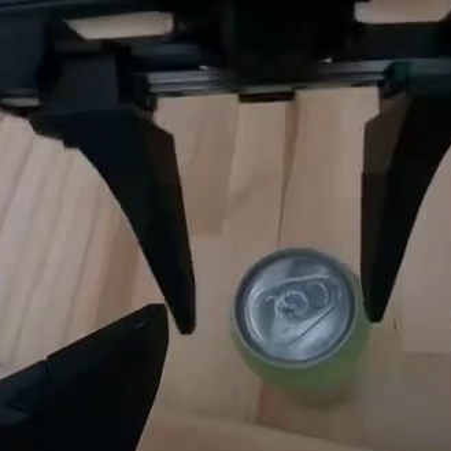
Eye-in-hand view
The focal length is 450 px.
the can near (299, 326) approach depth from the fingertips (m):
0.070
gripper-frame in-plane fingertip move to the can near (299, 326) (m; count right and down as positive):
[-0.001, 0.039]
